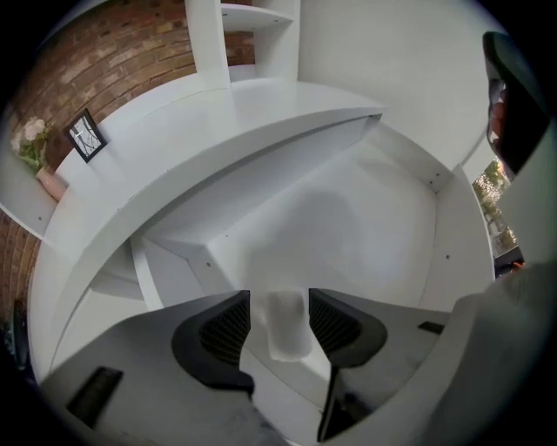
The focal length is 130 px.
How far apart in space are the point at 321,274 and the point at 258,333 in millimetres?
102

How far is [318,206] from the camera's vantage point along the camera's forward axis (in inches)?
7.81

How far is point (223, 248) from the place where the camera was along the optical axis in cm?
16.7

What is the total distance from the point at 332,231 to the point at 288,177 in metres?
0.104

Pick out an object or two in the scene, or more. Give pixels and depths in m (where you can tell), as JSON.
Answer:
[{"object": "red brick wall", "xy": [131, 44]}, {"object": "wide white desk drawer", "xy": [348, 236], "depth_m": 0.176}, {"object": "pink vase", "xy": [51, 184]}]

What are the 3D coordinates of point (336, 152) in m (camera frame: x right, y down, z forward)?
(0.121, -0.150, 0.249)

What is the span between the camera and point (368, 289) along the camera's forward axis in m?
0.143

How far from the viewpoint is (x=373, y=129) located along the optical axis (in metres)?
0.282

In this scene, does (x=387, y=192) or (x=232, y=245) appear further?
(x=387, y=192)

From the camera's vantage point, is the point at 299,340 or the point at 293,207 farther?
the point at 293,207

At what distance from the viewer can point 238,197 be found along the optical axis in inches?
5.82

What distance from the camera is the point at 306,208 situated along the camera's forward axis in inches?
7.71

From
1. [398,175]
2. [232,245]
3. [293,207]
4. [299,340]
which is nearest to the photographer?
[299,340]

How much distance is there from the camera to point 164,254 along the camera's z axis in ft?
0.369

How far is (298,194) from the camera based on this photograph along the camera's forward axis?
0.207 metres

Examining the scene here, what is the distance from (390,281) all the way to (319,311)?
14.7 centimetres

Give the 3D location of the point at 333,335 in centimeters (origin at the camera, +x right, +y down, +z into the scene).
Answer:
(3.2, 6.7, 6.1)
